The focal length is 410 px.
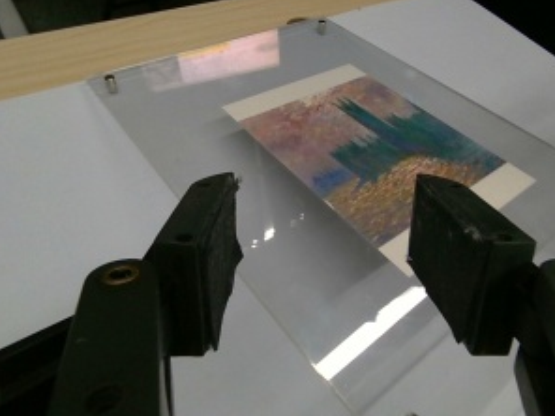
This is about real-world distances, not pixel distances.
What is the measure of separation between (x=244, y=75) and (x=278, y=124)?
0.065 m

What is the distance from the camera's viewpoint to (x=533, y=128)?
0.391m

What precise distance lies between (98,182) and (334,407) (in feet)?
0.669

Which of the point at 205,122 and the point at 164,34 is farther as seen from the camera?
the point at 164,34

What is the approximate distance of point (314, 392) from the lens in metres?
0.219

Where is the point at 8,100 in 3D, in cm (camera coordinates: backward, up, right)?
(-30.5, 7.9, -19.6)

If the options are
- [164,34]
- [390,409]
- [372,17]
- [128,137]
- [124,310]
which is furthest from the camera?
[372,17]

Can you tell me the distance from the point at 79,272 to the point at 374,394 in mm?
180

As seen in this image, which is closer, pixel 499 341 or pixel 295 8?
pixel 499 341

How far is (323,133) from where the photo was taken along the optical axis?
333mm

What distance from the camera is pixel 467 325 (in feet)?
0.267

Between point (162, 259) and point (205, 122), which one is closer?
point (162, 259)

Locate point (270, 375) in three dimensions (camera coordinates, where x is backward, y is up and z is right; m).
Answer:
(-0.222, -0.091, -0.003)

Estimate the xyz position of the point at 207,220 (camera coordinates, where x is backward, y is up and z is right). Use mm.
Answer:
(-86, -3, -15)

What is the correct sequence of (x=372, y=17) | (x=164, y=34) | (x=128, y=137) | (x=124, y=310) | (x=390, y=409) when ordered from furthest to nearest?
(x=372, y=17), (x=164, y=34), (x=128, y=137), (x=390, y=409), (x=124, y=310)

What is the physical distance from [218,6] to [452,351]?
16.40 inches

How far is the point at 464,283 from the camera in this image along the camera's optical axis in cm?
8.2

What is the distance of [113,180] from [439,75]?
1.094ft

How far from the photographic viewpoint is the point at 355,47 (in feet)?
1.364

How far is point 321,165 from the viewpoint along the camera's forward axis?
1.027 ft

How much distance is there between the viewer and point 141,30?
40.9 centimetres

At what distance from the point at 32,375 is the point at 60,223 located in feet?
0.690

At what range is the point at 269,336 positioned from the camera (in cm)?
23.4
